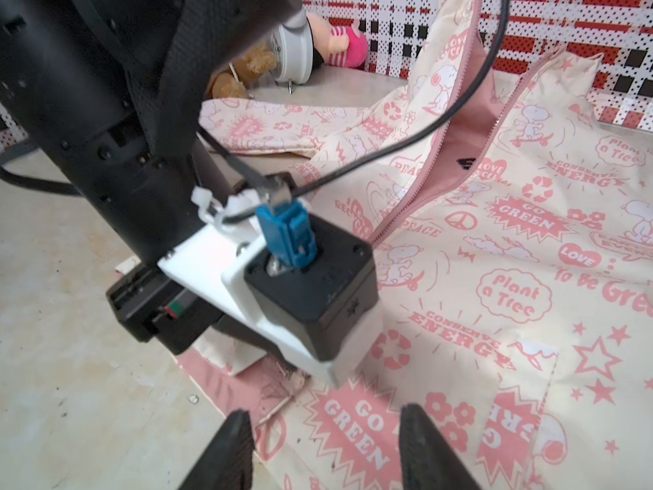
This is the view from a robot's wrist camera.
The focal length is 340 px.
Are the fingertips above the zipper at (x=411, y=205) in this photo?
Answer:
no
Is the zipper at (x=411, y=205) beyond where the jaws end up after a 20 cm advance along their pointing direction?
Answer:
yes
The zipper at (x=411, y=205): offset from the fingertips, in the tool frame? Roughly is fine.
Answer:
right: 9 cm, then down: 4 cm, then forward: 27 cm
